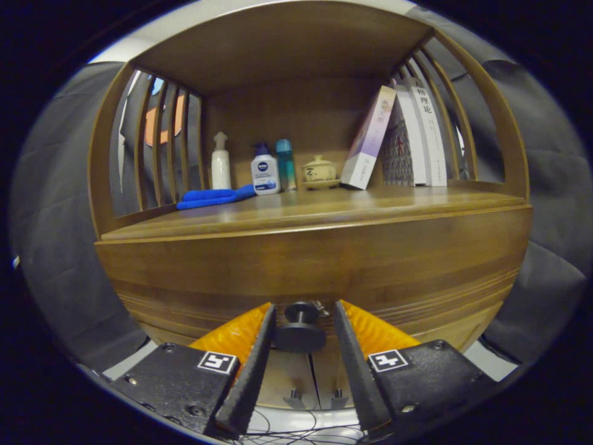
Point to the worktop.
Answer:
[312,210]

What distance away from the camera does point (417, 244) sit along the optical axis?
0.120m

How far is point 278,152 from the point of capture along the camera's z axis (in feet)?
1.413

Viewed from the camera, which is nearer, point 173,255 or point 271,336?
point 271,336

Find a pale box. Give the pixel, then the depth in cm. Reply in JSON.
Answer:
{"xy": [368, 138], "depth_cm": 28.2}

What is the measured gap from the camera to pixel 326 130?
0.438 m

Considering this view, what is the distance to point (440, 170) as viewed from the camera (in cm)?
27.1

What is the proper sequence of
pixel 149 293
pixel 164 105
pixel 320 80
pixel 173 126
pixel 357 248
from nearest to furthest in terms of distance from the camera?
1. pixel 357 248
2. pixel 149 293
3. pixel 164 105
4. pixel 173 126
5. pixel 320 80

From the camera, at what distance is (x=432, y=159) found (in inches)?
10.60

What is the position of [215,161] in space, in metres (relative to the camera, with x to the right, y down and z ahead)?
(-0.196, -0.170, 0.433)

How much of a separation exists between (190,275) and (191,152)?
0.426 m

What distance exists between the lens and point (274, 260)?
13.3 centimetres

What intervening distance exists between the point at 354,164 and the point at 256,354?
328 mm

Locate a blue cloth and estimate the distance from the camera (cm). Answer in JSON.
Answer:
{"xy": [214, 197], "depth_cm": 35.5}

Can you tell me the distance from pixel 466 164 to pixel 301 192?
12.92 inches

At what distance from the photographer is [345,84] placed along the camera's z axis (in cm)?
39.1

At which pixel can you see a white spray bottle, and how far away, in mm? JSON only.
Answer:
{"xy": [220, 162], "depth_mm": 435}

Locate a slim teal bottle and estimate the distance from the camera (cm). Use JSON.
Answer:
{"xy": [286, 165], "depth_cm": 44.3}

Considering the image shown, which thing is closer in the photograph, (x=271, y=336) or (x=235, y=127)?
(x=271, y=336)

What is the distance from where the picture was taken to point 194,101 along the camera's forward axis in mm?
395

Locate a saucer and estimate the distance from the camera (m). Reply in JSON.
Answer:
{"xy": [321, 185], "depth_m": 0.402}

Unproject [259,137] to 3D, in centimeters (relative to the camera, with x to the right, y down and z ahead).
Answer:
(-9.7, -24.8, 45.8)

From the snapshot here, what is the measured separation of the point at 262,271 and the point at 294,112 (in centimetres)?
46.4
